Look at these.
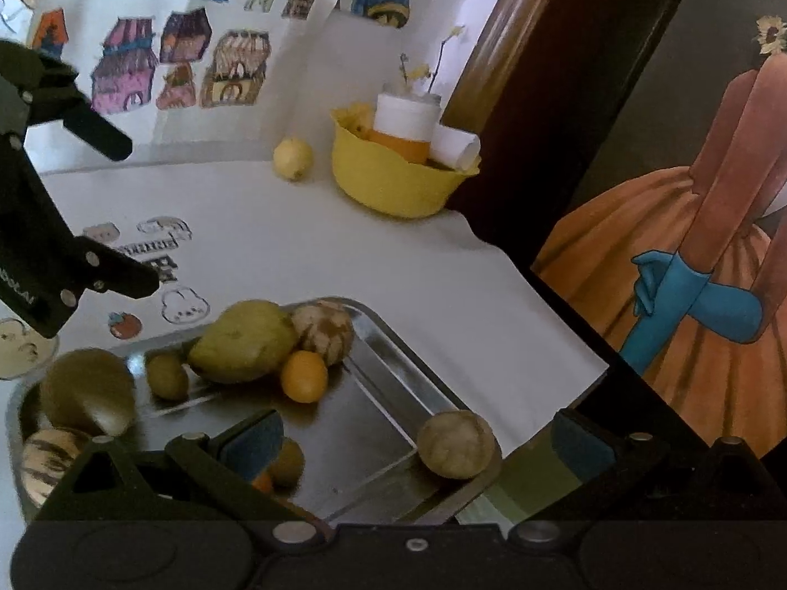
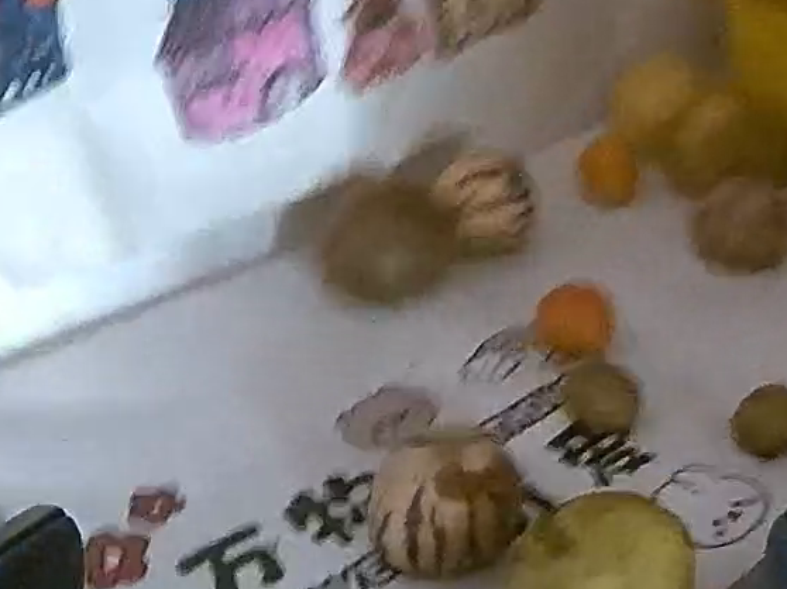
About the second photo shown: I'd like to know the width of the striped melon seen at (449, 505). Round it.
About 5 cm.
